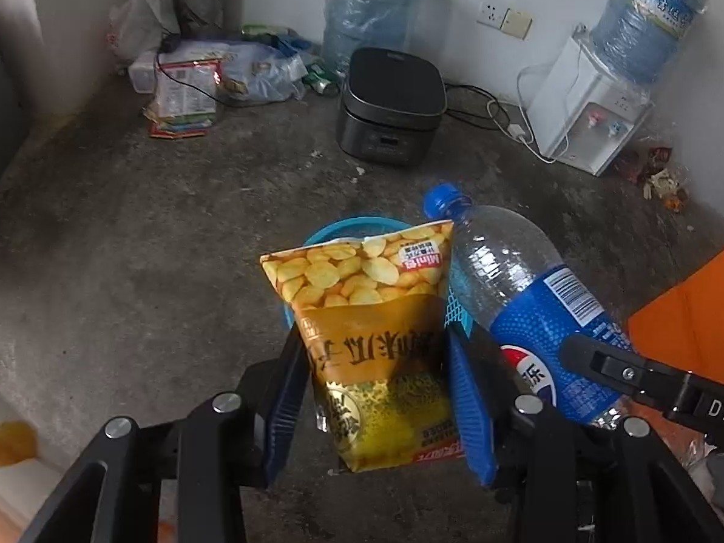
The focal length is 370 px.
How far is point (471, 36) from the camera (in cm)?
107.3
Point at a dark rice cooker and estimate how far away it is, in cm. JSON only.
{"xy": [393, 97], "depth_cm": 77.2}
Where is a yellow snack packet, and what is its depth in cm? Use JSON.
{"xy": [366, 302], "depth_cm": 11.1}
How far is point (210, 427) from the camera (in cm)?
6.9
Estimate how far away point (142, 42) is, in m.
0.854
